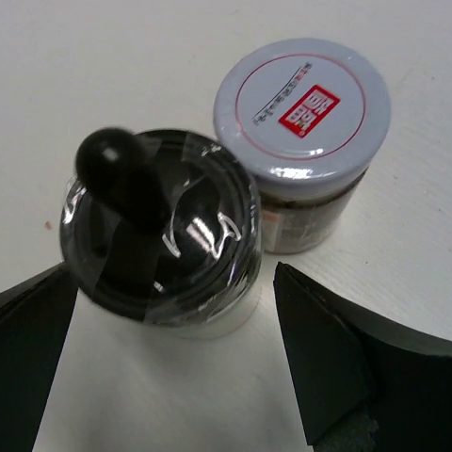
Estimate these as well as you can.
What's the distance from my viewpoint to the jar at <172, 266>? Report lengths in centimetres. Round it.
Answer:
10
